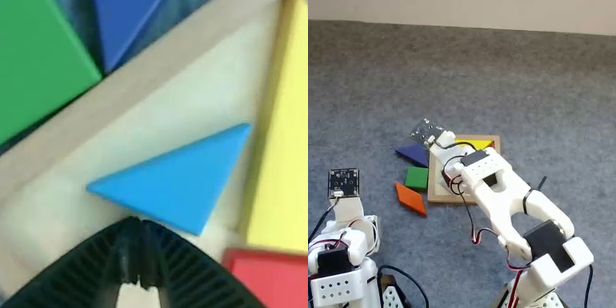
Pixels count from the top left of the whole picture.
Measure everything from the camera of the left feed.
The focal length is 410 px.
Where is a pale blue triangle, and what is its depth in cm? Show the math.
Position in the image: (178, 182)
Endpoints: (167, 152), (199, 233)
Span in pixels = sqrt((199 - 167)^2 + (233 - 152)^2) = 87 px
Real span ≈ 2.4 cm
Depth = focal length * real span / span in pixels = 410 * 2.4 / 87 = 11.3 cm
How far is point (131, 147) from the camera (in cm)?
11.3
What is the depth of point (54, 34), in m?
0.099
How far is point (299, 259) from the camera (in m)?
0.119
